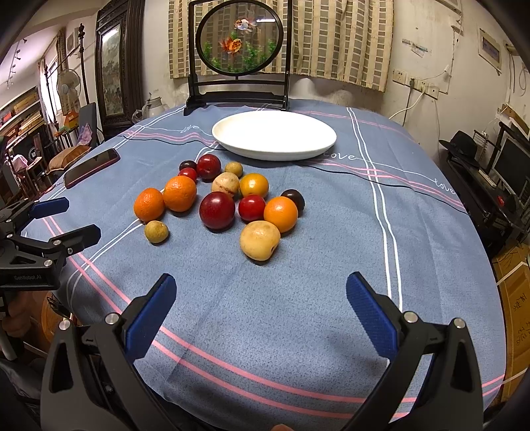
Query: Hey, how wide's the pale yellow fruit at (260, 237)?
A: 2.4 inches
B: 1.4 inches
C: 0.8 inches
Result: B
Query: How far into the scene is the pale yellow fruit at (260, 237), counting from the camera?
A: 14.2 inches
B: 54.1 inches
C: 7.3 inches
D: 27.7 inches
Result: C
